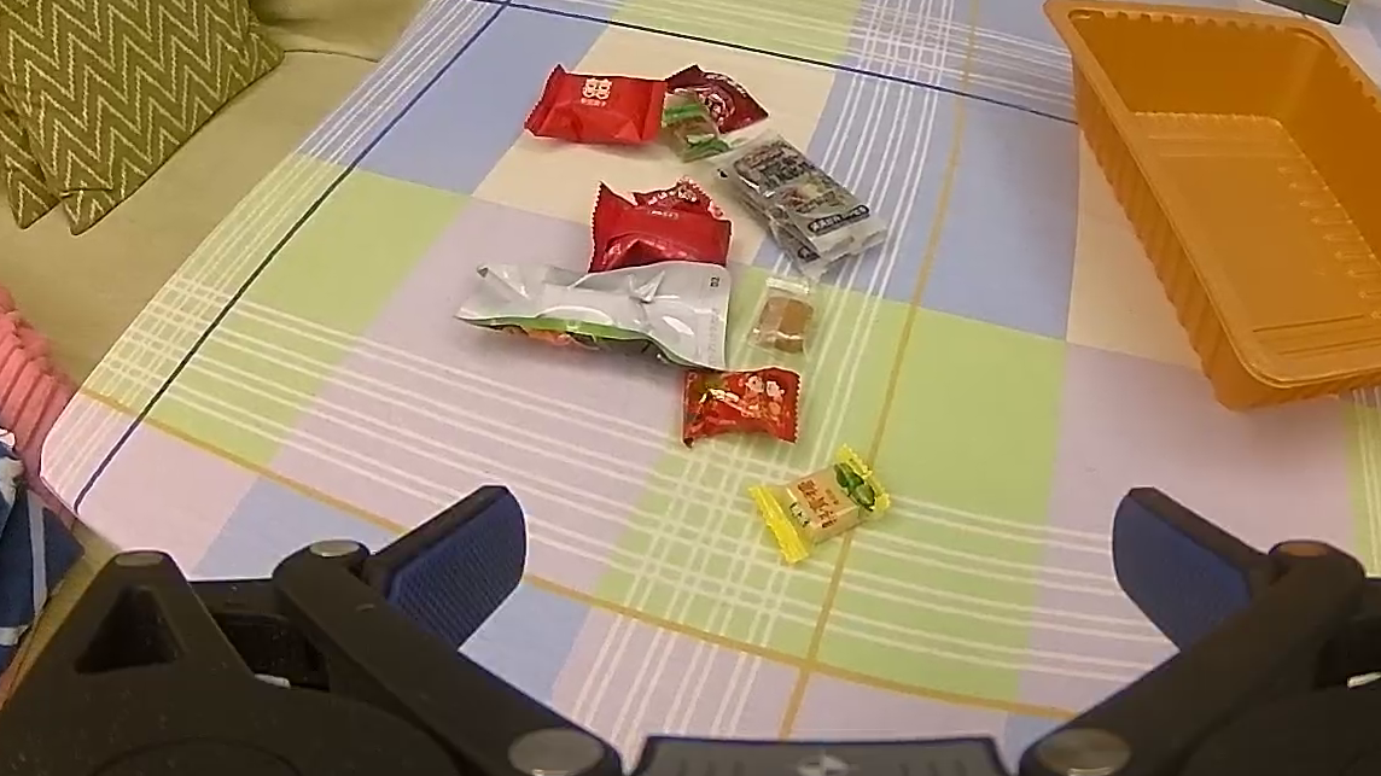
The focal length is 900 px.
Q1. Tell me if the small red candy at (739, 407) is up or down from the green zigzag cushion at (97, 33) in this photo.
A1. Down

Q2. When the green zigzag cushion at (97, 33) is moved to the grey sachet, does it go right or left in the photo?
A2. Right

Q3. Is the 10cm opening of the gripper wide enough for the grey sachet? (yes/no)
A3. Yes

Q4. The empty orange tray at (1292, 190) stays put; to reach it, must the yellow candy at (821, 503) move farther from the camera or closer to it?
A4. Farther

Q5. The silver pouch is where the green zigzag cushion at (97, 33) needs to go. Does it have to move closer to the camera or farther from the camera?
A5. Closer

